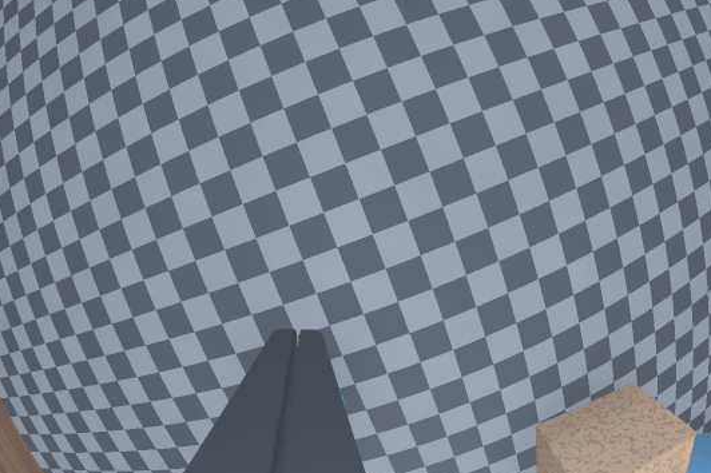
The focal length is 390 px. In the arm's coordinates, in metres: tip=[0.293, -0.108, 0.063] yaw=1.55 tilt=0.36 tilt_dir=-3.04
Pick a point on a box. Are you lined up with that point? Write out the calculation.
Box: at (614, 454)
Spot straight below the gripper: (334, 255)
Offset right in the image: about 0.134 m
Offset up in the image: about -0.092 m
Image right, in the arm's axes = (cos(yaw), sin(yaw)) = (cos(1.55), sin(1.55)) = (0.021, 1.000)
Image up, in the arm's axes = (-sin(yaw), cos(yaw)) = (-1.000, 0.021)
Move = offset right * image right + offset up * image up = 0.134 * (0.021, 1.000) + (-0.092) * (-1.000, 0.021) = (0.095, 0.132) m
New position = tip + move = (0.293, -0.108) + (0.095, 0.132) = (0.388, 0.024) m
Distance to move = sqrt(0.095^2 + 0.132^2) = 0.163 m
Lined up (within 0.02 m)? 0.163 >= 0.02, so no
